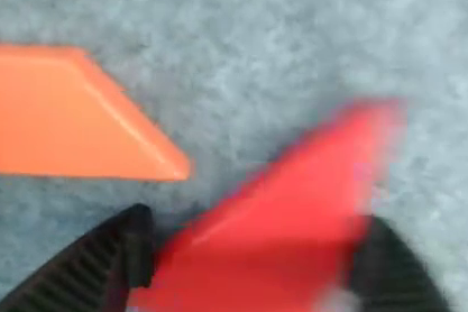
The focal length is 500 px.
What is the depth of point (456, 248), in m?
0.12
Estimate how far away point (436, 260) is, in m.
0.12
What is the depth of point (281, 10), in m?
0.10
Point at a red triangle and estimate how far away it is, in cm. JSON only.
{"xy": [299, 193], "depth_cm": 10.4}
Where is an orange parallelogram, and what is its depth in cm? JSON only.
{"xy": [0, 110], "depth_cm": 9.9}
